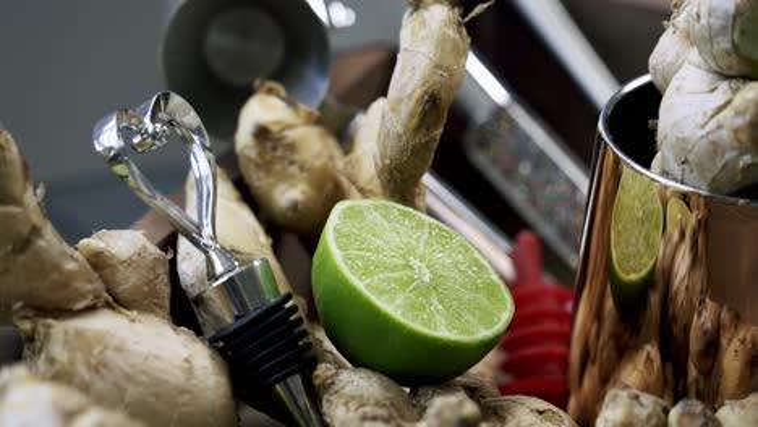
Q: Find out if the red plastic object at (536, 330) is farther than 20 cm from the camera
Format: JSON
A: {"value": true}
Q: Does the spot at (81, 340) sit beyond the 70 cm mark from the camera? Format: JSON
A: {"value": false}
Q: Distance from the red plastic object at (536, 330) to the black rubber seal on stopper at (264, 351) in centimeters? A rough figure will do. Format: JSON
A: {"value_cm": 13}
